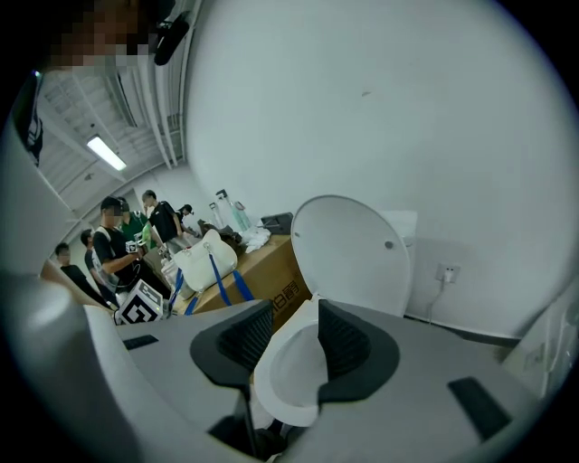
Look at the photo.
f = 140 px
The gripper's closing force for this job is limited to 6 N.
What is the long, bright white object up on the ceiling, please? It is a ceiling light.
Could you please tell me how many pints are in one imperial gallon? 8 pints
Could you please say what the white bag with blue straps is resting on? The white bag is resting on a large brown cardboard box.
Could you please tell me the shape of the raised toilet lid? The raised toilet lid is oval.
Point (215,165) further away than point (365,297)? yes
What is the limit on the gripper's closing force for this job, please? 6 N
